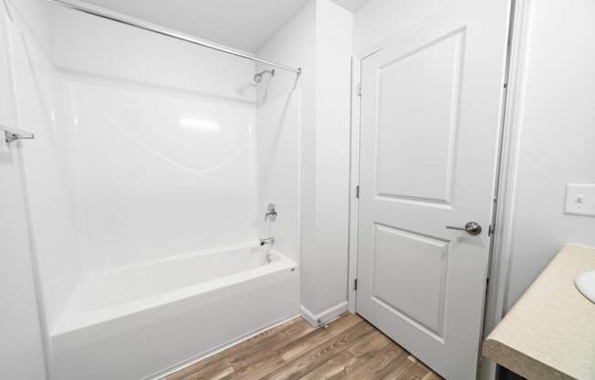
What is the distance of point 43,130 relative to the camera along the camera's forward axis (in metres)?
1.27

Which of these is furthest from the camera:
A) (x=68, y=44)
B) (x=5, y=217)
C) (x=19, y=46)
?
(x=68, y=44)

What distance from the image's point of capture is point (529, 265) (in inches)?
38.2

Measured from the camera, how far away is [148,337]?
1270 millimetres

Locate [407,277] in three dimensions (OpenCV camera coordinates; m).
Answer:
(0.71, 0.56, 1.43)

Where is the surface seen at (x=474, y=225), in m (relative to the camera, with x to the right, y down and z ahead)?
(0.87, 0.17, 1.09)

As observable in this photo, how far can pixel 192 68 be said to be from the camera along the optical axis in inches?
79.6

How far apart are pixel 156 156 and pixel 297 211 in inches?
51.1

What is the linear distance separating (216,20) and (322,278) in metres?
2.21

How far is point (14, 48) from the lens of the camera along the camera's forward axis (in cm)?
101

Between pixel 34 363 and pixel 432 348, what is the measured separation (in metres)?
1.99

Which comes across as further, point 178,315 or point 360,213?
point 360,213

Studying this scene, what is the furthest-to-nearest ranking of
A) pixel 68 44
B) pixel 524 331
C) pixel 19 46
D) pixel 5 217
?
1. pixel 68 44
2. pixel 19 46
3. pixel 5 217
4. pixel 524 331

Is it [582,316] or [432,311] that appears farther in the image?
[432,311]

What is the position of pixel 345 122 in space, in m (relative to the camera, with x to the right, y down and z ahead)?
(0.36, -0.51, 1.69)

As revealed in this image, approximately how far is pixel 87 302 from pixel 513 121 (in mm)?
2639

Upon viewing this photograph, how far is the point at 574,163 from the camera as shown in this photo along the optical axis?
34.1 inches

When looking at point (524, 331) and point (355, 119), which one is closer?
point (524, 331)

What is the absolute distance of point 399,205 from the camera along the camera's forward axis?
56.2 inches

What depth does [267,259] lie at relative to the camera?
2.16 m

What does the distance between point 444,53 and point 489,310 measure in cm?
132

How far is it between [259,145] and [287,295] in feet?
4.81

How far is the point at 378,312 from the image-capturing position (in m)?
1.63
